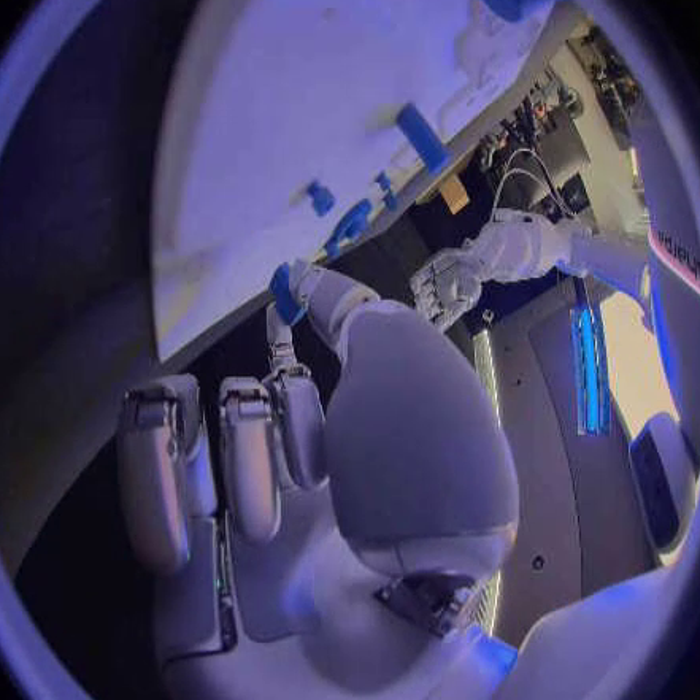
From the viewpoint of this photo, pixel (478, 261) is thirty-one centimetres away.
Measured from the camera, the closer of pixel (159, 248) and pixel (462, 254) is pixel (159, 248).
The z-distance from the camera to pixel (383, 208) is thirty-nine centimetres.
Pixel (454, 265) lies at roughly thirty-three centimetres from the camera.
